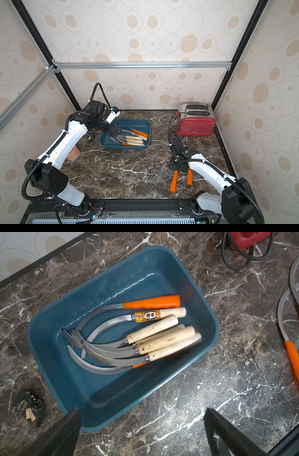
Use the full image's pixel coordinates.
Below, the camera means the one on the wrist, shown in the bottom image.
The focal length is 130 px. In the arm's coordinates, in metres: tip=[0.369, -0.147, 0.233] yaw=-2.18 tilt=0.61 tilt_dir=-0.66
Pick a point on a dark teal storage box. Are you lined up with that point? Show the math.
Dark teal storage box: at (120, 290)
Where the gripper would land if lowered straight down: (140, 379)
Offset right in the picture: about -0.051 m
Offset up in the picture: about 0.211 m
Picture right, in the arm's axes = (cos(yaw), sin(yaw)) = (cos(-2.18), sin(-2.18)) = (-0.572, -0.820)
Picture up, in the arm's axes = (-sin(yaw), cos(yaw)) = (0.820, -0.572)
Move = offset right * picture right + offset up * picture up = -0.051 * (-0.572, -0.820) + 0.211 * (0.820, -0.572) = (0.202, -0.079) m
New position = tip + move = (0.369, -0.147) + (0.202, -0.079) = (0.571, -0.226) m
Distance to move = sqrt(0.202^2 + (-0.079)^2) = 0.217 m
Lined up (within 0.02 m)? 0.217 >= 0.02, so no
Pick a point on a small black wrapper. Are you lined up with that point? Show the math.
Small black wrapper: at (29, 406)
Where the gripper would land if lowered straight down: (140, 379)
Offset right in the picture: about -0.247 m
Offset up in the picture: about -0.052 m
Picture right, in the arm's axes = (cos(yaw), sin(yaw)) = (cos(-2.18), sin(-2.18)) = (-0.572, -0.820)
Picture up, in the arm's axes = (-sin(yaw), cos(yaw)) = (0.820, -0.572)
Move = offset right * picture right + offset up * picture up = -0.247 * (-0.572, -0.820) + (-0.052) * (0.820, -0.572) = (0.099, 0.232) m
New position = tip + move = (0.369, -0.147) + (0.099, 0.232) = (0.468, 0.085) m
Distance to move = sqrt(0.099^2 + 0.232^2) = 0.252 m
Lined up (within 0.02 m)? 0.252 >= 0.02, so no
